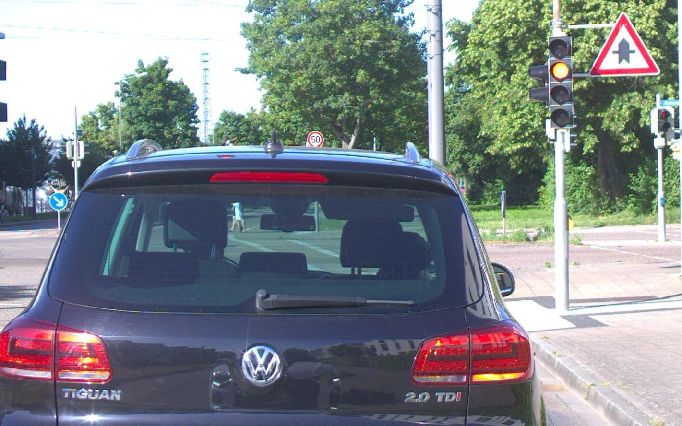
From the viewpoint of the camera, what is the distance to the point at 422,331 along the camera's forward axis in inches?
188

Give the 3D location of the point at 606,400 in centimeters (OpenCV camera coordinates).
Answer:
(189, 133, 1168)

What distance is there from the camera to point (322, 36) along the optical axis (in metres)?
66.3

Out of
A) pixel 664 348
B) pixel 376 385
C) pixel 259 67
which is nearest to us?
pixel 376 385

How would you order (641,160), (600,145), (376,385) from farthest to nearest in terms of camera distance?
(641,160) → (600,145) → (376,385)

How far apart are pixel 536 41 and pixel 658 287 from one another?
29640mm

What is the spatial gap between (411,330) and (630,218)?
45.7 meters

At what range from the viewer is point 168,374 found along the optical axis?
15.4 ft

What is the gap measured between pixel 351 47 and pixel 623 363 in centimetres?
5327

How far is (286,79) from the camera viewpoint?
68.0 meters

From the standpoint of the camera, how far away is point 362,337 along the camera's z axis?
15.4ft

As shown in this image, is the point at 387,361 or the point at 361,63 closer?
the point at 387,361

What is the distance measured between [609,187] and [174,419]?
50268mm

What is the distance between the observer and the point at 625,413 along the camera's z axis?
35.6ft

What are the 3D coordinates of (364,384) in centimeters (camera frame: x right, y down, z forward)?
(7, 48, 463)

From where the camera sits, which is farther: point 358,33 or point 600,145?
point 358,33

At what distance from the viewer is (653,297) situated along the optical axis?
70.5 feet

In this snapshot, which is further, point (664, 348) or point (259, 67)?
point (259, 67)

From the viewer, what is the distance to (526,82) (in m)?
49.8

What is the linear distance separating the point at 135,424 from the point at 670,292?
1767 cm

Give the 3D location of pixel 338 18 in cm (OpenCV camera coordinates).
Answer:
(-11, -787, 6697)

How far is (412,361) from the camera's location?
4.69 metres

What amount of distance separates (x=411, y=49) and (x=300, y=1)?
562 centimetres
